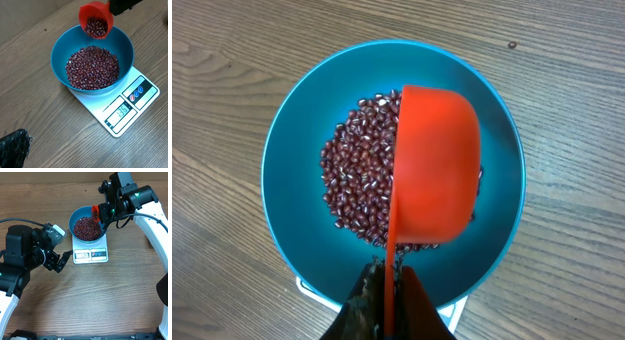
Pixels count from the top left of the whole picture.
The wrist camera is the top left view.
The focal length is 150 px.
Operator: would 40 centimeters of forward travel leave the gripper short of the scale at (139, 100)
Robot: no
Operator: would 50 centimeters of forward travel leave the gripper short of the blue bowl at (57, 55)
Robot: no
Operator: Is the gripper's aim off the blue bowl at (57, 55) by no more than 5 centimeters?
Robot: no
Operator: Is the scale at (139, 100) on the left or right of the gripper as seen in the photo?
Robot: right
